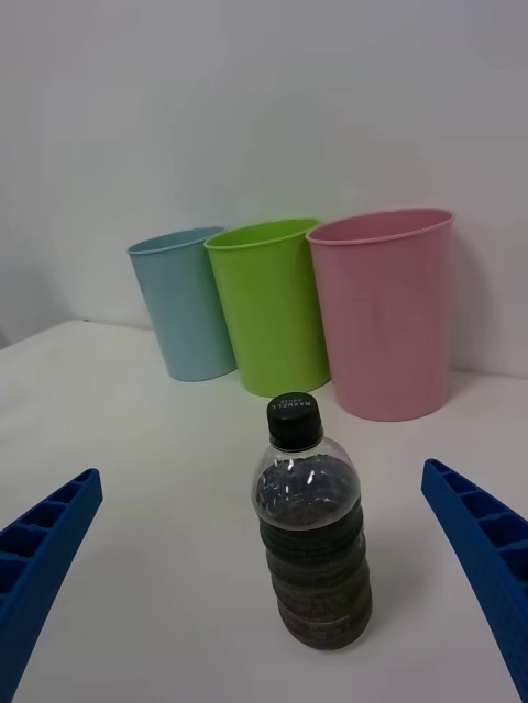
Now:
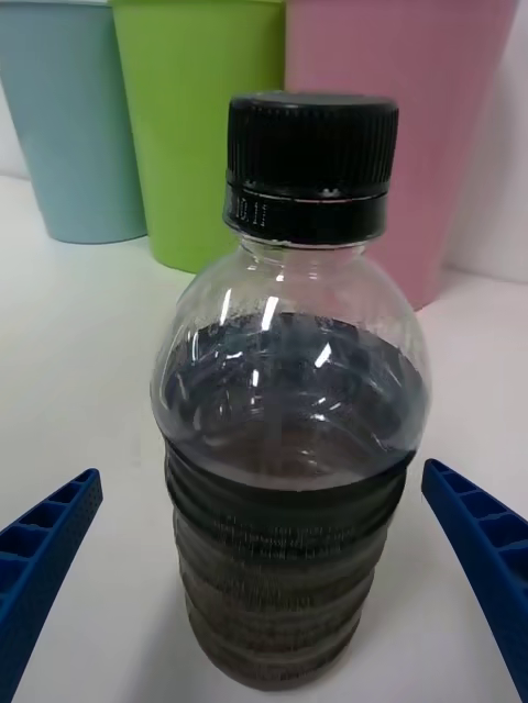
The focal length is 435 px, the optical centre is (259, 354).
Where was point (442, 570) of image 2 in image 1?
[426, 590]
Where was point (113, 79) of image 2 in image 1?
[208, 278]
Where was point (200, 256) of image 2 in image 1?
[275, 386]
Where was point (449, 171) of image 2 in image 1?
[429, 323]
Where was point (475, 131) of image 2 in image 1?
[443, 294]
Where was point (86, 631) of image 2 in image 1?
[228, 623]
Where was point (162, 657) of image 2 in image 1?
[268, 635]
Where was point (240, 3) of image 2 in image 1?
[281, 242]
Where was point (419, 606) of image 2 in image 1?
[409, 609]
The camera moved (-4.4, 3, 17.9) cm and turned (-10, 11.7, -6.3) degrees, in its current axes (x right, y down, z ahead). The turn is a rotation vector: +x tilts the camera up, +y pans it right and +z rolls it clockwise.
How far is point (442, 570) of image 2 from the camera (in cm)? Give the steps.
In image 1: (426, 590)
Lens distortion: small
Without the rotation = (426, 590) rotated by (10, -11.7, 6.3) degrees = (303, 501)
Shift in x = 303 - 442 = -139 px
Pixels from centre = 303 - 259 = 44 px
Depth = (focal length × move right - pixels from centre × move ahead) / shift = (435 × (-4.4) - 44 × 17.9) / (-139) = (-1914 - 787.6) / (-139) = -2701.6 / (-139) = 19.4 cm
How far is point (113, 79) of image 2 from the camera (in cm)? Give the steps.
In image 1: (208, 278)
Lens distortion: too large to triangulate
Depth by eye ≈ 41.9 cm
